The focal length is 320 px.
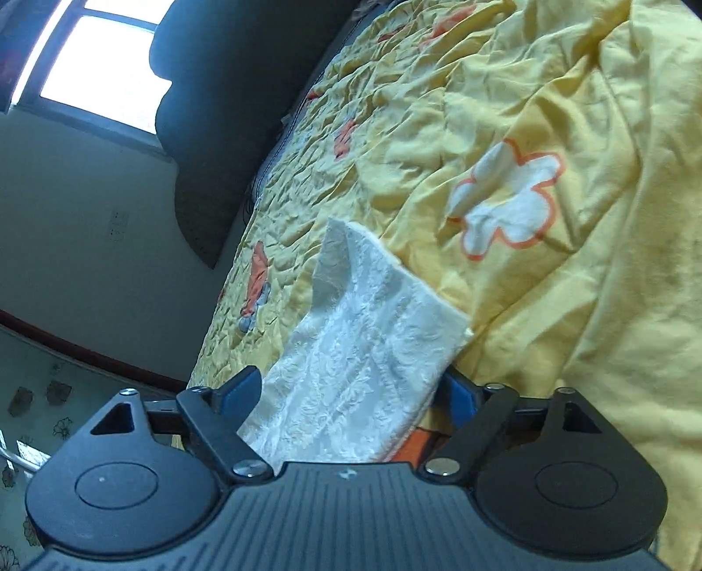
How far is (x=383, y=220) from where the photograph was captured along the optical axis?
23.8 cm

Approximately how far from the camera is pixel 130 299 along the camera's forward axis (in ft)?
4.669

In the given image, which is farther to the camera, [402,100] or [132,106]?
[132,106]

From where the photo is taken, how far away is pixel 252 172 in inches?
53.31

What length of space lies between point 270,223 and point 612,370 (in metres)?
0.558

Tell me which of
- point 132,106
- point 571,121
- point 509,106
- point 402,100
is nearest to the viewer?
point 571,121

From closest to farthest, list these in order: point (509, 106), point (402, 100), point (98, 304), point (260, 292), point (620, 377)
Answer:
point (620, 377) < point (509, 106) < point (402, 100) < point (260, 292) < point (98, 304)

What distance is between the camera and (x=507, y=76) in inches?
5.77

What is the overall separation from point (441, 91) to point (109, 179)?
157.2 cm

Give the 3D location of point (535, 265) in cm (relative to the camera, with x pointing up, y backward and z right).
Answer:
(1.1, -12.0, 7.8)

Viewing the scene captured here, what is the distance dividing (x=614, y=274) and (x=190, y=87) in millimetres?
1551

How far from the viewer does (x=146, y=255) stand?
1.376 metres

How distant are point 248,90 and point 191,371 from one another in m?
1.490

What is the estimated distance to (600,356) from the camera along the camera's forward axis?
0.274 feet

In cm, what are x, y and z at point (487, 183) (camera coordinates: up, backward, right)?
(5.4, -14.6, 7.0)

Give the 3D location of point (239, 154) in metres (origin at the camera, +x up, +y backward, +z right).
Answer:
(0.604, -1.302, -0.472)

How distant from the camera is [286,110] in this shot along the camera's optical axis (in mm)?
1281

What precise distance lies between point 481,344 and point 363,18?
1.302m

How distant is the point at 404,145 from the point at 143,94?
1554 millimetres

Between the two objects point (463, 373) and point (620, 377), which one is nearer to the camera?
point (620, 377)

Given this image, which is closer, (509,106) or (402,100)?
(509,106)

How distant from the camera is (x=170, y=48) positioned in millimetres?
984

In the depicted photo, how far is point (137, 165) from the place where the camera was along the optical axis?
1.204m
